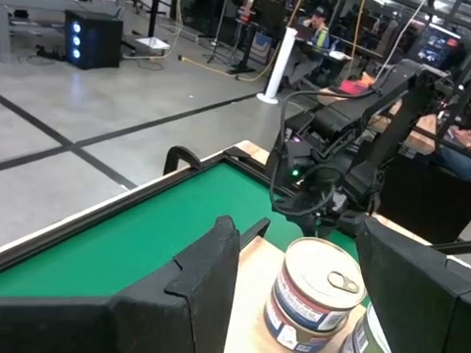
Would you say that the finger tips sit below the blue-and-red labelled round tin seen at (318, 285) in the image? No.
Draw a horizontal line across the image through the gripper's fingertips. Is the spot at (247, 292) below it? Yes.
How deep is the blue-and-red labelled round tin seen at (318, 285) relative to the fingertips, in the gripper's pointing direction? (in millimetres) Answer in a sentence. The gripper's remaining advance to be level with the blue-and-red labelled round tin seen at (318, 285) is 151 mm.
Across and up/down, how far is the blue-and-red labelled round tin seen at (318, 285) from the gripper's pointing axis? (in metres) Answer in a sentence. Aligning the claw with the blue-and-red labelled round tin seen at (318, 285) in gripper coordinates takes 0.037 m to the right and 0.141 m down.
